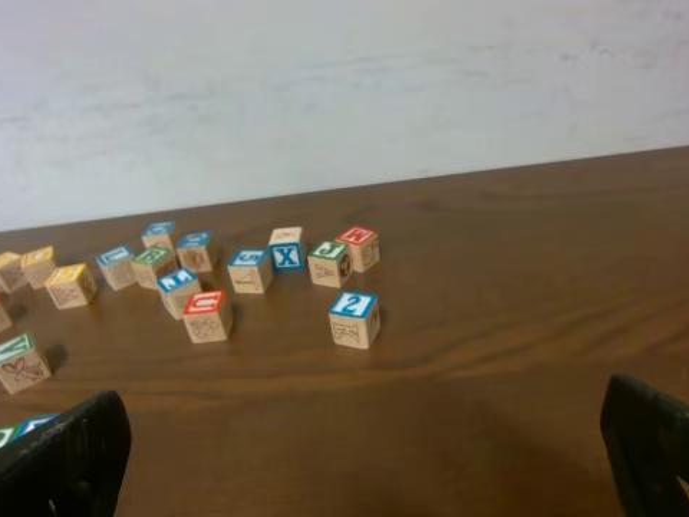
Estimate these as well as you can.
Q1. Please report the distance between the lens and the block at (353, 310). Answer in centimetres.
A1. 34.4 centimetres

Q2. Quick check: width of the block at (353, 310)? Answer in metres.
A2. 0.037 metres

